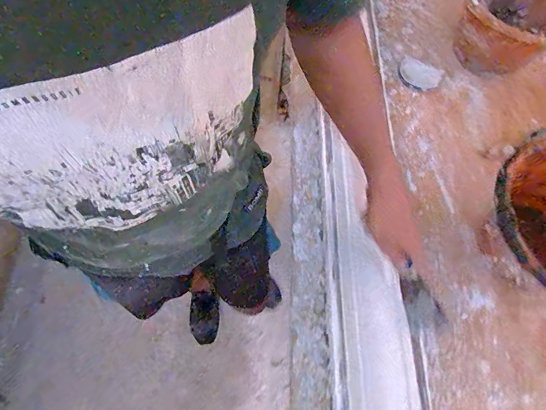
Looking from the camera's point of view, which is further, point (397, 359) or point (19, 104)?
point (397, 359)

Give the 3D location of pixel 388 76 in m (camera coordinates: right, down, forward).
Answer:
(0.245, -0.273, 0.760)

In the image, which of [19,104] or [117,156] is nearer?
[19,104]

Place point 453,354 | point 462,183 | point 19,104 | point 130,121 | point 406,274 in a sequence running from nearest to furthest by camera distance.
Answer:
1. point 19,104
2. point 130,121
3. point 406,274
4. point 453,354
5. point 462,183

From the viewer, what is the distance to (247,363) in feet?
4.62

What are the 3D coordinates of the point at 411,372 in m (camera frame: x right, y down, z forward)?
(0.188, 0.223, 0.524)

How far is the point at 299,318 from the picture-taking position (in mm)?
598

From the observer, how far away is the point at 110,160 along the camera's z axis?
0.27 metres

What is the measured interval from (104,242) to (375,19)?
0.73 m

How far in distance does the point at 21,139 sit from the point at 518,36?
2.418 feet

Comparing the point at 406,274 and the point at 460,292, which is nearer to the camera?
the point at 406,274

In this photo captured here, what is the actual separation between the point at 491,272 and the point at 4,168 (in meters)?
0.65

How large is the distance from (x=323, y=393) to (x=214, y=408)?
934 mm

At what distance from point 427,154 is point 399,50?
9.82 inches

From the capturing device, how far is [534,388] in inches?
22.35

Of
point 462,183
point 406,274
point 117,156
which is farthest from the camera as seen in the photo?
point 462,183

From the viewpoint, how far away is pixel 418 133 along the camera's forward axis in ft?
2.37

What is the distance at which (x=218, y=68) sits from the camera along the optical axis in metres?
0.23

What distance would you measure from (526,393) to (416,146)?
1.397 feet

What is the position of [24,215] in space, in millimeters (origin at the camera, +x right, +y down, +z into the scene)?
(-215, 8, 334)

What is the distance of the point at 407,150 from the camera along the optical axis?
2.326ft

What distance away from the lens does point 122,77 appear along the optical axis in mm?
205

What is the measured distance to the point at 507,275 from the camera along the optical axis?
587 mm
